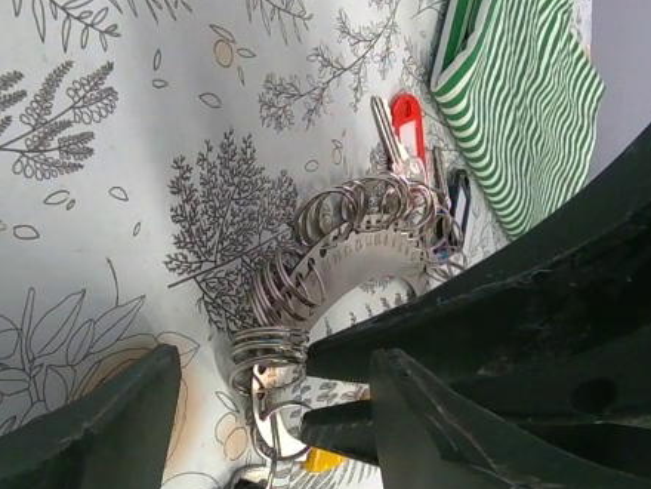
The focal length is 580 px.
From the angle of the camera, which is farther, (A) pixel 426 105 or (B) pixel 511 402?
(A) pixel 426 105

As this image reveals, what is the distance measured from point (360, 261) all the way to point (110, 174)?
0.12 metres

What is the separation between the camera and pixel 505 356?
165mm

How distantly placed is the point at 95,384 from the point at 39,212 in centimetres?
4.2

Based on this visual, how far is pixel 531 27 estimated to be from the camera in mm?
374

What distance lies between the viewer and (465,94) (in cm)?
27.4

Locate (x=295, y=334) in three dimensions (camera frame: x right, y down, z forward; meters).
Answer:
(-0.010, 0.029, 0.185)

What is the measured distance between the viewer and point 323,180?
8.07 inches

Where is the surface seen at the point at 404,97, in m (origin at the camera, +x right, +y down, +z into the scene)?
(0.032, -0.061, 0.247)

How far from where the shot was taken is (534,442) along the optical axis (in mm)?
87

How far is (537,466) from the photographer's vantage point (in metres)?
0.07

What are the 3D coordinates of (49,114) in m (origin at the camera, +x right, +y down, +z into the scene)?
(-0.057, -0.027, 0.117)

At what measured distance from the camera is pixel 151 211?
14.1 cm

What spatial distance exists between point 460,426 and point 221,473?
10.0 cm

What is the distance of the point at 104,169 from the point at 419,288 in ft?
0.57

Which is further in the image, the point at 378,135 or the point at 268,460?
the point at 378,135

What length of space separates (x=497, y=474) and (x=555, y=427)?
3.35 inches

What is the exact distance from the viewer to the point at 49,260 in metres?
0.12

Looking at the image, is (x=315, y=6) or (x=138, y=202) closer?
(x=138, y=202)

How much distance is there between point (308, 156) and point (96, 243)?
3.44 inches

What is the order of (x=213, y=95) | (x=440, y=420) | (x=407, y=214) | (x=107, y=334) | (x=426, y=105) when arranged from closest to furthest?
1. (x=440, y=420)
2. (x=107, y=334)
3. (x=213, y=95)
4. (x=407, y=214)
5. (x=426, y=105)

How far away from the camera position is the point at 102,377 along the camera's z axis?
131mm

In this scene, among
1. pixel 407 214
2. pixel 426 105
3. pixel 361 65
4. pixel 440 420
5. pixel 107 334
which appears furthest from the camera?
pixel 426 105
